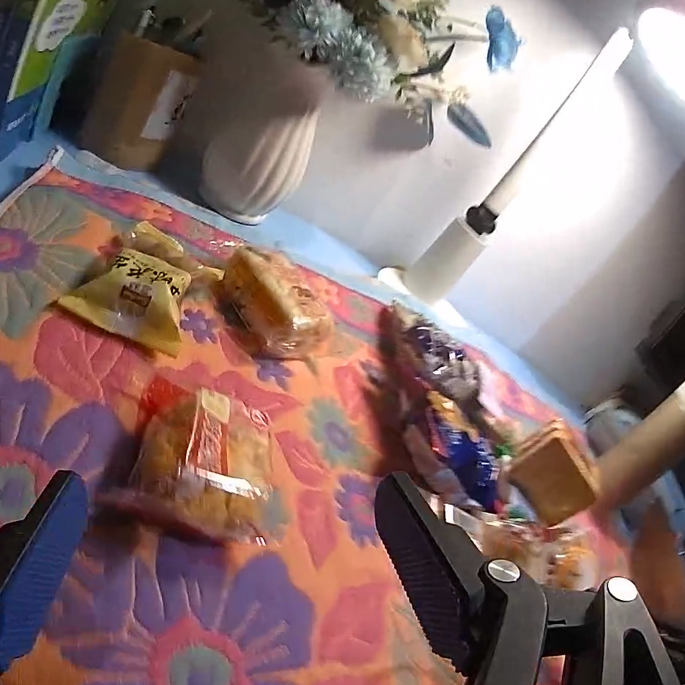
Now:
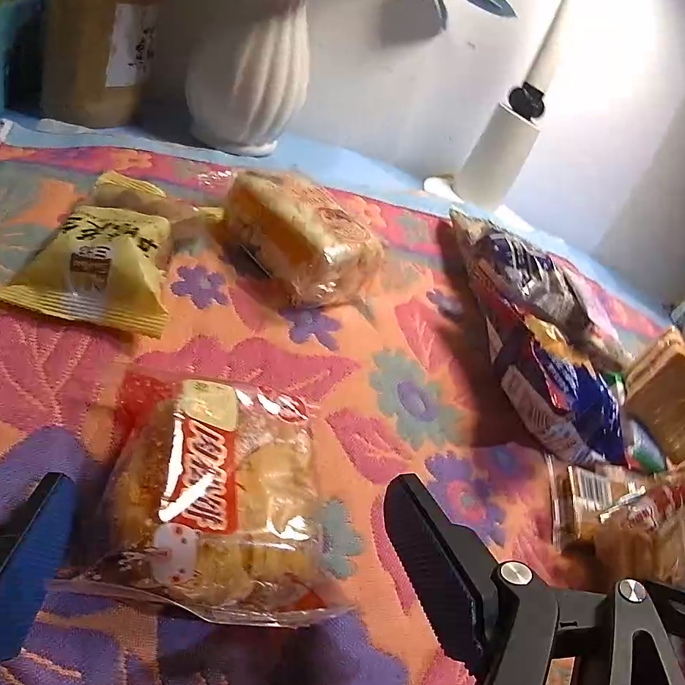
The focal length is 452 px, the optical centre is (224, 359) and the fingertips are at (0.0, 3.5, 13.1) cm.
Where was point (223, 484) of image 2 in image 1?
[219, 453]
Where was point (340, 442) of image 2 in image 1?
[282, 451]
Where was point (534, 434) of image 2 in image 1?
[422, 476]
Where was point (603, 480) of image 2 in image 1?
[476, 521]
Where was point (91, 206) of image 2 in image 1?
[133, 249]
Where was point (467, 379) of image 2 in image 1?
[378, 428]
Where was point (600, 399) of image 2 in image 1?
[477, 459]
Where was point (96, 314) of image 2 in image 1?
[131, 332]
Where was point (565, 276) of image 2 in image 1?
[476, 366]
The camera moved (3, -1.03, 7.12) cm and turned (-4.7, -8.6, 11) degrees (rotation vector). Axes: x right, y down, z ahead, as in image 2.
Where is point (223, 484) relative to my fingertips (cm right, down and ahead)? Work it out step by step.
Match in image 1: (219, 453)
Lens distortion: small
Without the rotation = (219, 453) rotated by (4.7, 8.6, -11) degrees = (301, 409)
Parallax in x = 301 − 223 = 78 px
Pixels from centre = 301 − 224 = 77 px
Depth = (focal length × move right − pixels from centre × move ahead) ÷ parallax = (452 × 3 − 77 × 7.12) ÷ 78 = (1356 − 548.24) ÷ 78 = 807.76 ÷ 78 = 10.4 cm
Right of the camera = (x − centre x) × depth ÷ focal length = (223 − 224) × 10.4 ÷ 452 = 0.0 cm
Down from the camera = (y − centre y) × depth ÷ focal length = (484 − 359) × 10.4 ÷ 452 = 2.9 cm
Offset = (right, down, depth) − fingertips = (0.0, 2.9, 10.4) − (0.0, 3.5, 13.1) = (0.0, -0.6, -2.7) cm
If I closed now, would that point be between the fingertips? maybe
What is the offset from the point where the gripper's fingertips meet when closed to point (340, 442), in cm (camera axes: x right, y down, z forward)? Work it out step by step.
Match in image 1: (282, 451)
Lens distortion: small
Without the rotation = (282, 451) rotated by (4.7, 8.6, -11) degrees = (365, 396)
Parallax in y = 396 − 442 = -46 px
Pixels from centre = 396 − 359 = 37 px
Depth = (focal length × move down − pixels from centre × move ahead) ÷ parallax = (452 × (-1.03) − 37 × 7.12) ÷ (-46) = (-465.56 − 263.44) ÷ (-46) = -729 ÷ (-46) = 15.8 cm
Right of the camera ≈ 4.2 cm
Down from the camera ≈ 3.0 cm
Offset = (right, down, depth) − fingertips = (4.2, 3.0, 15.8) − (0.0, 3.5, 13.1) = (4.2, -0.5, 2.7) cm
If I closed now, would that point be between the fingertips? no
